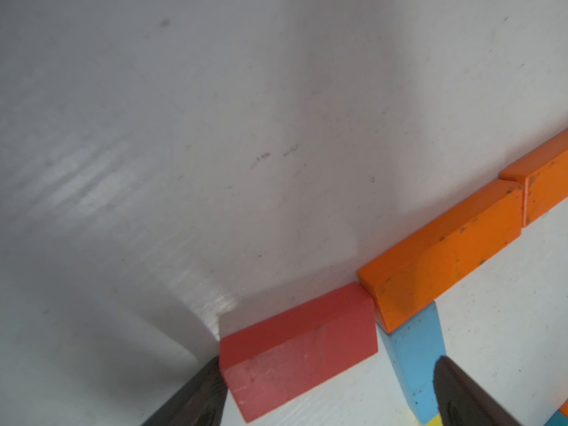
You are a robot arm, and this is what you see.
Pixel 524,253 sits 13.4 cm from the camera.
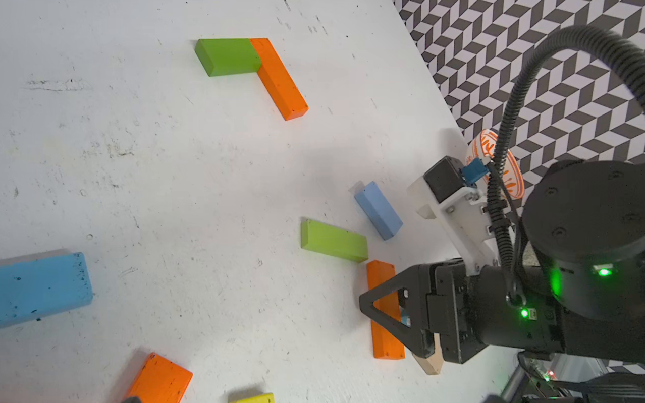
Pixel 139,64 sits 28.8 cm from the camera.
